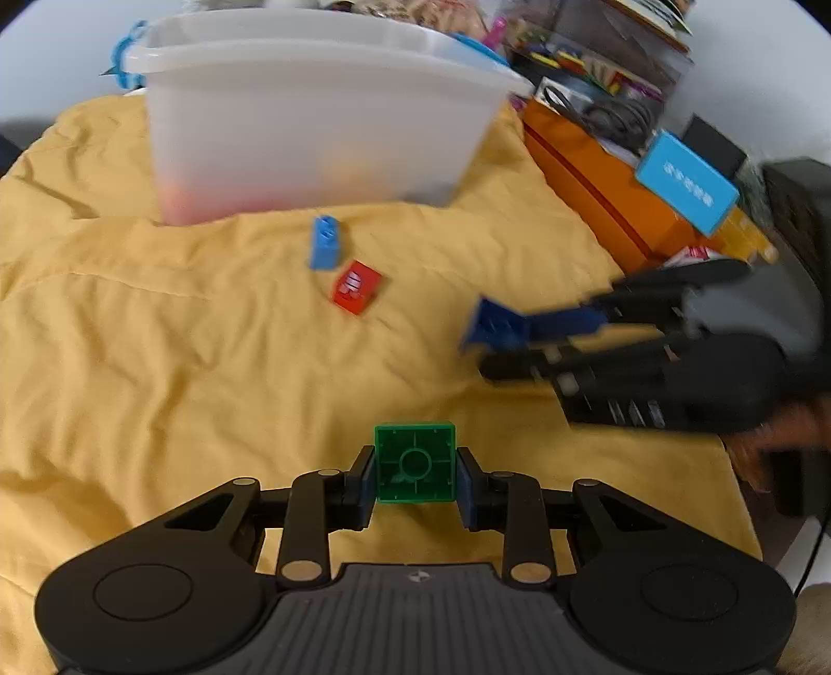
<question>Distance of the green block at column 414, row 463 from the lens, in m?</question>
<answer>About 0.138 m.</answer>
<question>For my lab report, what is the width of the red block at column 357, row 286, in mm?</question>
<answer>25 mm wide.</answer>
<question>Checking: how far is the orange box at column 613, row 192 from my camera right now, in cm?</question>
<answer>Depth: 35.5 cm.</answer>
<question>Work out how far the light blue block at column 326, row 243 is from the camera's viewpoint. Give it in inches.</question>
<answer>The depth is 9.0 in.</answer>
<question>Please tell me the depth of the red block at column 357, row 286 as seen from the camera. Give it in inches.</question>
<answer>8.6 in.</answer>
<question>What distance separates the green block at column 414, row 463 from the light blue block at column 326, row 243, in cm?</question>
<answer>The distance is about 15.4 cm.</answer>
